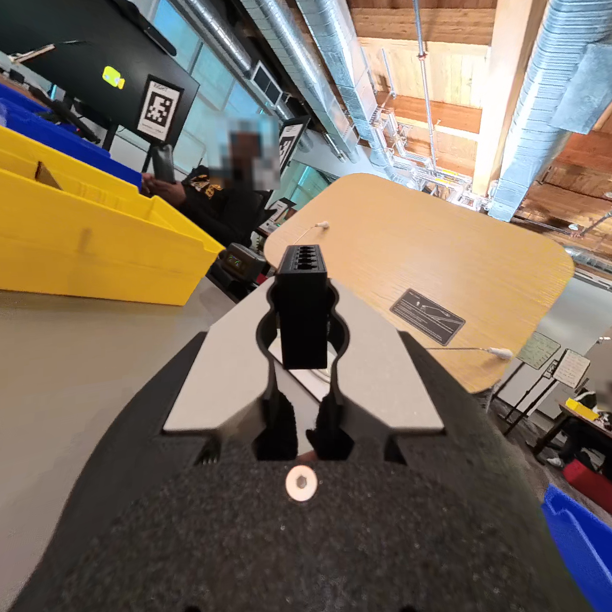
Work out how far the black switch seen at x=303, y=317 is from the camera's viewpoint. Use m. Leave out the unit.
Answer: 0.12
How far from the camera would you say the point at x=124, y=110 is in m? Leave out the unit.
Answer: 2.89
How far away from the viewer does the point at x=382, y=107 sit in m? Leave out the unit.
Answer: 3.94
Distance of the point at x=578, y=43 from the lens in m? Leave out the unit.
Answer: 1.50
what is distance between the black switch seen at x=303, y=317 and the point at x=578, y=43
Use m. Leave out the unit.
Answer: 2.61
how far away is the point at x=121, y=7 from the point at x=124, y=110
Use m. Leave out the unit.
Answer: 0.84
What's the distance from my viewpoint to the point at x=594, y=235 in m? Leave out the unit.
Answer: 4.09
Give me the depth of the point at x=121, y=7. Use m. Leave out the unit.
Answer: 2.48
